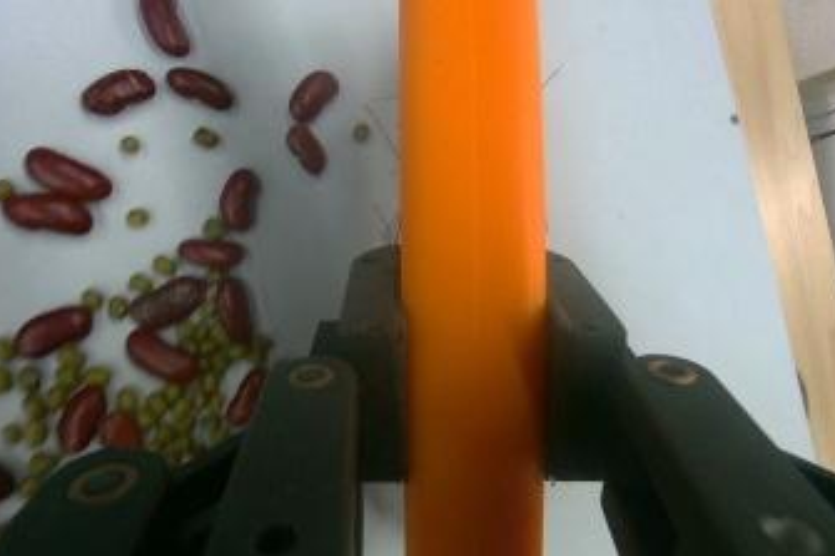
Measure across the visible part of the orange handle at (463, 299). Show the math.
Physical size ≈ 1.8 cm
Opposite edges: (402, 299), (544, 299)
Size in the image = 544 − 402 = 142 px
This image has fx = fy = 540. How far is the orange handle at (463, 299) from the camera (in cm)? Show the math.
Depth = focal length × physical size ÷ size in the image = 540 × 1.8 ÷ 142 = 6.8 cm
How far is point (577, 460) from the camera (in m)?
0.071
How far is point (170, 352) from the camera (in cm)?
12.6
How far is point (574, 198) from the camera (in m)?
0.192
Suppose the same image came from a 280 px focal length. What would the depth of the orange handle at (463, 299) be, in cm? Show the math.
Depth = focal length × physical size ÷ size in the image = 280 × 1.8 ÷ 142 = 3.5 cm
